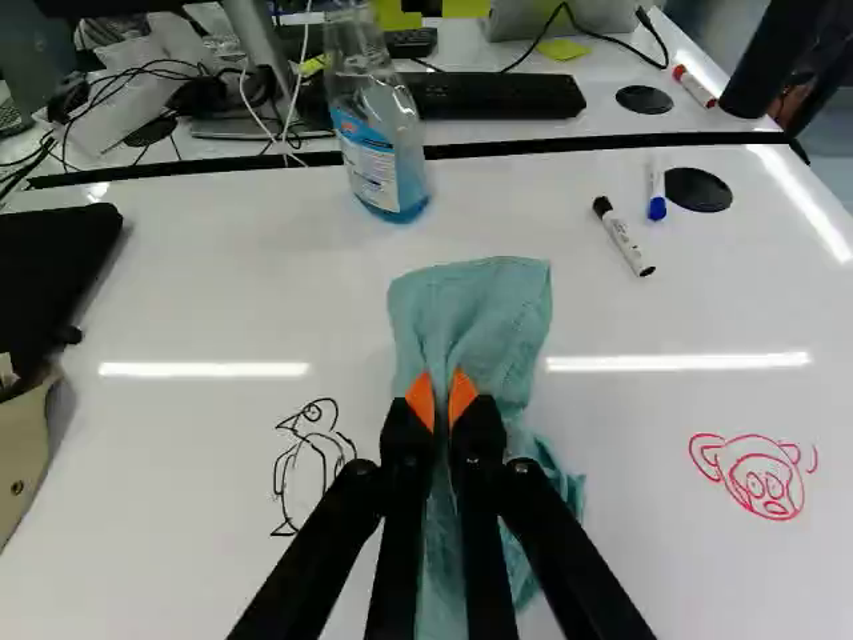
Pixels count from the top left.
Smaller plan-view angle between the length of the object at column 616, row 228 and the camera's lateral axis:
77 deg
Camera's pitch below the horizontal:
59 deg
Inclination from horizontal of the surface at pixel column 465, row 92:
5 deg
